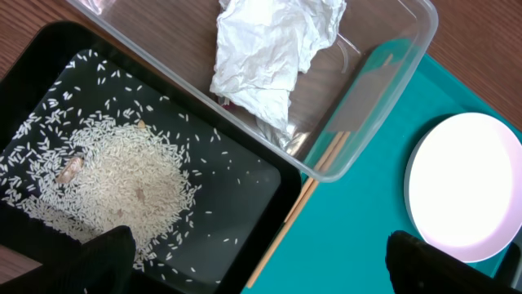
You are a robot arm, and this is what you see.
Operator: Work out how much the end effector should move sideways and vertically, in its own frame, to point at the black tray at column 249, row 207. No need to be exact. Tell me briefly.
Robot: Move 15 millimeters left and 115 millimeters down.
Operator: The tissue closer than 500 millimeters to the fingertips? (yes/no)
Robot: Yes.
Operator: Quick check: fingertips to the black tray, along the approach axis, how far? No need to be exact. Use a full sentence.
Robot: The along-axis distance from the fingertips to the black tray works out to 161 millimeters.
